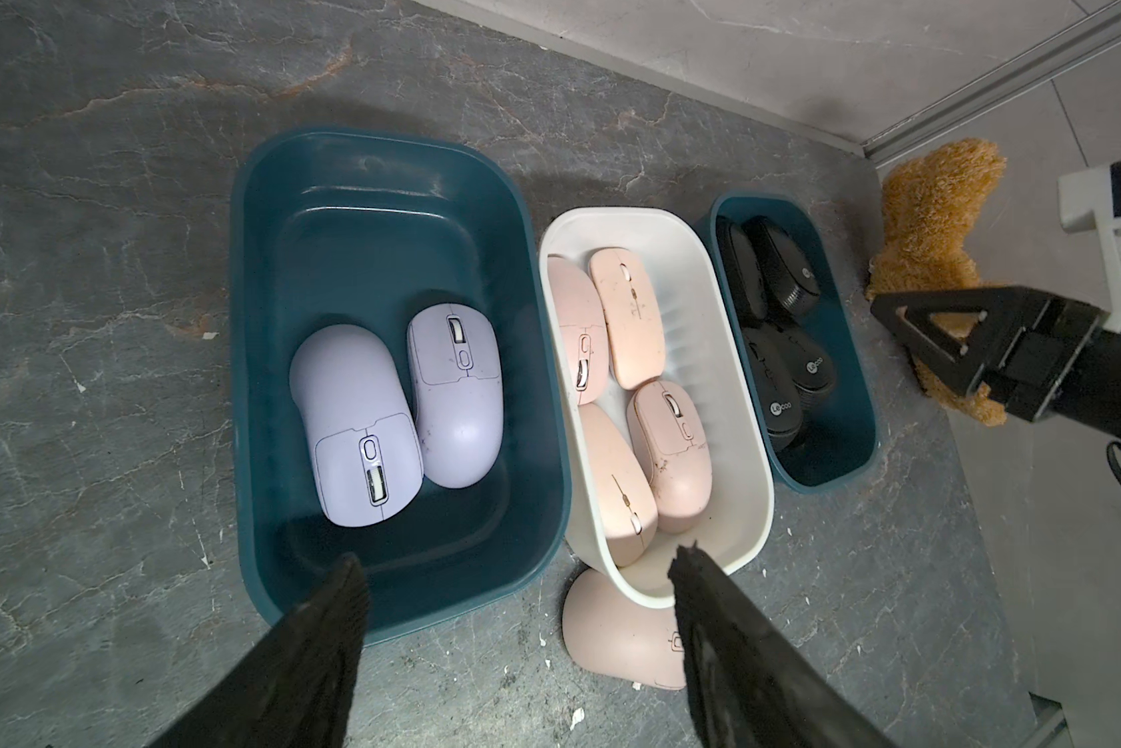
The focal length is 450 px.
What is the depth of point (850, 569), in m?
0.446
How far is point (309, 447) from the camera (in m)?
0.243
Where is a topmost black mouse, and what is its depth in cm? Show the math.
Location: (783, 263)
Edges: (765, 218), (804, 314)
Apparent size = sqrt((804 - 765)^2 + (314 - 218)^2) = 104 px
Real size ≈ 9.2 cm
Depth = focal length * real size / apparent size = 450 * 9.2 / 104 = 39.8 cm
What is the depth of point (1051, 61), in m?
0.553
